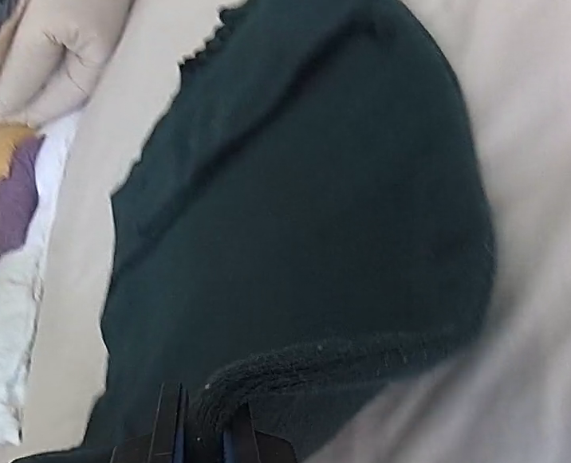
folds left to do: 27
Question: Estimate the camera's range to the purple cushion at pixel (4, 213). Reply in plain English.
Answer: By my estimate, the purple cushion at pixel (4, 213) is 1392 millimeters from the camera.

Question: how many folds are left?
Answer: There are 27 folds left to do.

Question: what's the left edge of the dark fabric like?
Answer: It's wavy and uneven, with a ruffled look near the top.

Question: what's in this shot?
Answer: A dark green piece of fabric, possibly a garment, lies on a pale bed-like surface, with the gripper at the bottom edge and some bedding at the left.

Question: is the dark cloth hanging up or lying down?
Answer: lying down, partly folded over

Question: 600 millimeters: is the surface at (376, 154) farther than that from the camera?
Answer: no

